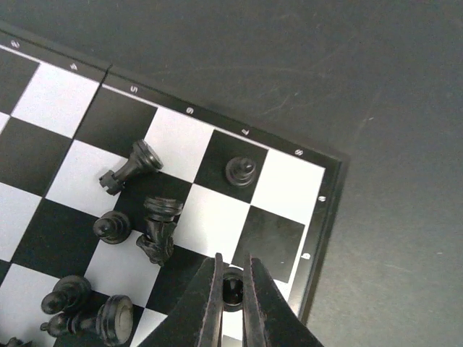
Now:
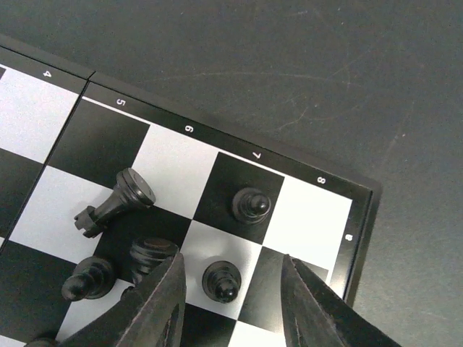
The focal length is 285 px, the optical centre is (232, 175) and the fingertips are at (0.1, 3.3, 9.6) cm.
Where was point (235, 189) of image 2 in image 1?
[228, 159]
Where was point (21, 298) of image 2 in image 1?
[55, 243]
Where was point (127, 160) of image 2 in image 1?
[140, 135]
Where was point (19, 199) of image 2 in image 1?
[53, 166]
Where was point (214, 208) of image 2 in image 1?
[211, 174]
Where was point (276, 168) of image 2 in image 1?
[261, 142]
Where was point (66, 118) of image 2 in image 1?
[90, 102]
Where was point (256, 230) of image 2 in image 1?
[245, 192]
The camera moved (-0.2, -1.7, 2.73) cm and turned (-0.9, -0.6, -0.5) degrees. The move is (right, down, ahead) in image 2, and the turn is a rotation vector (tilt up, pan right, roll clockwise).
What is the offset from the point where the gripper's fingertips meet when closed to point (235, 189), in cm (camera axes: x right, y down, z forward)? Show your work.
In image 1: (228, 159)
Lens distortion: small
Without the rotation = (228, 159) rotated by (0.9, 0.6, 0.5) degrees = (231, 154)
Shift in y = 154 - 189 = -35 px
Pixels from centre = 154 - 175 = -21 px
Depth = (focal length * move down - pixels from centre * move ahead) / shift = (285 * (-1.7) - (-21) * 2.73) / (-35) = (-484.5 - (-57.33)) / (-35) = -427.17 / (-35) = 12.2 cm
Right of the camera = (x - centre x) * depth / focal length = (235 - 232) * 12.2 / 285 = 0.1 cm
Down from the camera = (y - centre y) * depth / focal length = (189 - 175) * 12.2 / 285 = 0.6 cm
From the fingertips = (right, down, depth) - fingertips = (0.1, 0.6, 12.2) - (0.1, 3.3, 9.6) = (0.0, -2.7, 2.6) cm
Between the fingers? no
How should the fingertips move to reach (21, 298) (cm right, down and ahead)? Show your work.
In image 1: (55, 243)
Lens distortion: small
Without the rotation = (55, 243) rotated by (0.9, 0.6, 0.5) degrees = (59, 236)
Shift in y = 236 - 298 = -62 px
Pixels from centre = 236 - 175 = 61 px
Depth = (focal length * move down - pixels from centre * move ahead) / shift = (285 * (-1.7) - 61 * 2.73) / (-62) = (-484.5 - 166.53) / (-62) = -651.03 / (-62) = 10.5 cm
Right of the camera = (x - centre x) * depth / focal length = (21 - 232) * 10.5 / 285 = -7.8 cm
Down from the camera = (y - centre y) * depth / focal length = (298 - 175) * 10.5 / 285 = 4.5 cm
From the fingertips = (right, down, depth) - fingertips = (-7.8, 4.5, 10.5) - (0.1, 3.3, 9.6) = (-7.9, 1.2, 0.9) cm
Between the fingers? no
